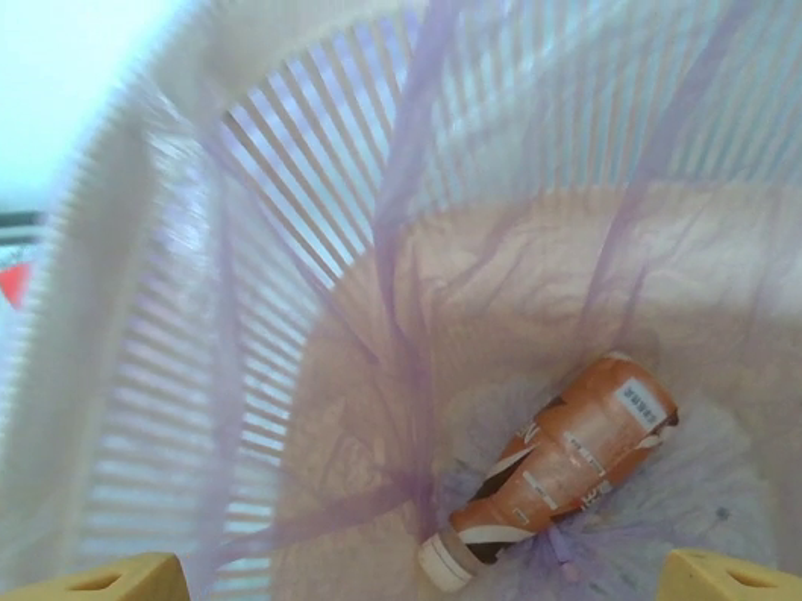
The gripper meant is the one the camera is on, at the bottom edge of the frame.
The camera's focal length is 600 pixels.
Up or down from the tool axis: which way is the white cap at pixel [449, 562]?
down

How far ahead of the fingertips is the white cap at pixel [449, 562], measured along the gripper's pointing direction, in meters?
0.184 m

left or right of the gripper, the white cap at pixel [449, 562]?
right

